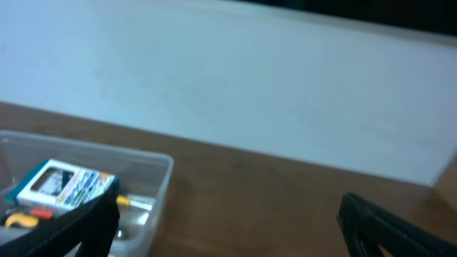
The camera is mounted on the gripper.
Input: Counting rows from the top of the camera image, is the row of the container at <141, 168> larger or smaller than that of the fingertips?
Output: The row number is smaller for the container at <141, 168>.
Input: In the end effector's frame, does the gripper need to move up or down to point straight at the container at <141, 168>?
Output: Move the gripper down.
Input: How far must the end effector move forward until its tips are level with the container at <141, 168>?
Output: 26.9 cm from the fingertips.
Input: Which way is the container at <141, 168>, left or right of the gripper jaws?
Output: Confirmed: left.
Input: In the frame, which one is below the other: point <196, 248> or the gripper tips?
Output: Point <196, 248> appears below the gripper tips in the frame.
